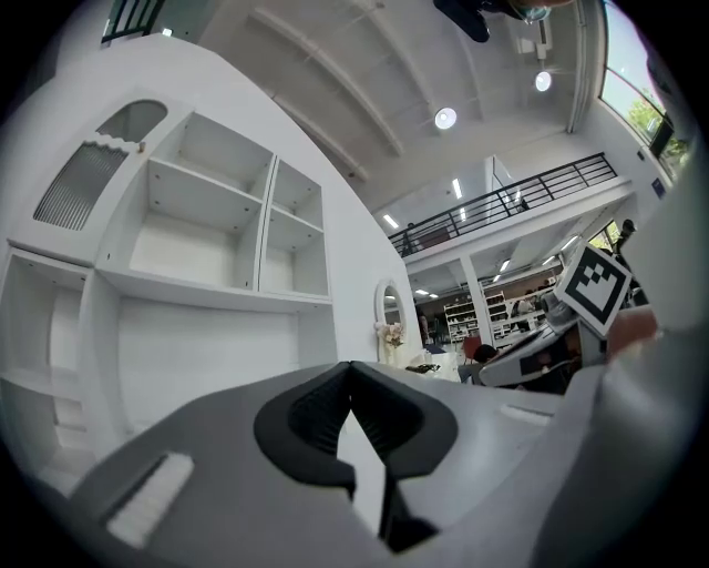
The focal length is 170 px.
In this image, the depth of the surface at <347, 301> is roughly 111 cm.
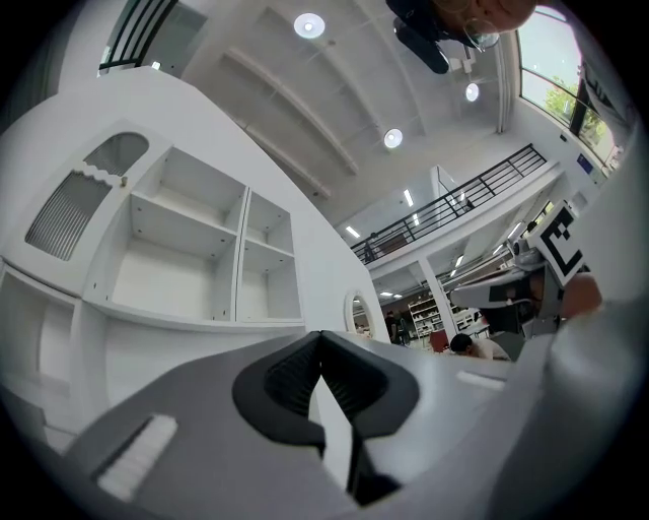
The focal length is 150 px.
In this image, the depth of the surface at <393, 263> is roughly 394 cm.
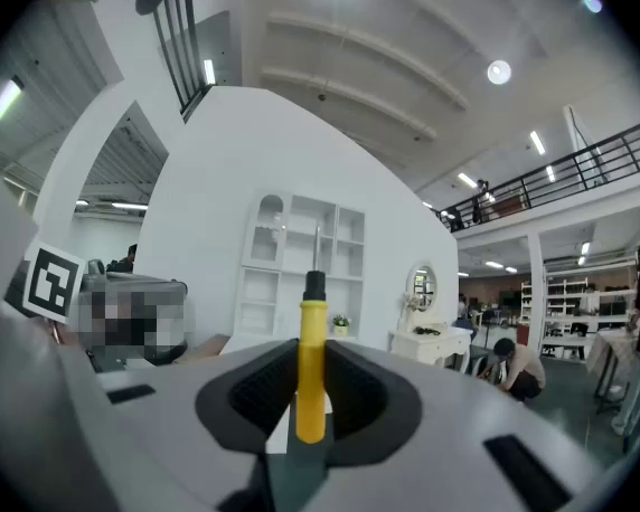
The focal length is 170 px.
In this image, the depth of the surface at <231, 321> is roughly 123 cm.
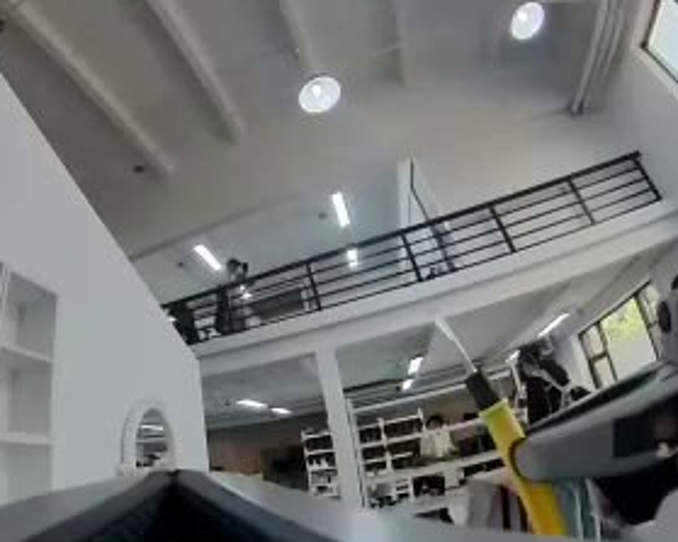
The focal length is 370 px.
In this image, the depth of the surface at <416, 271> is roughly 524 cm.
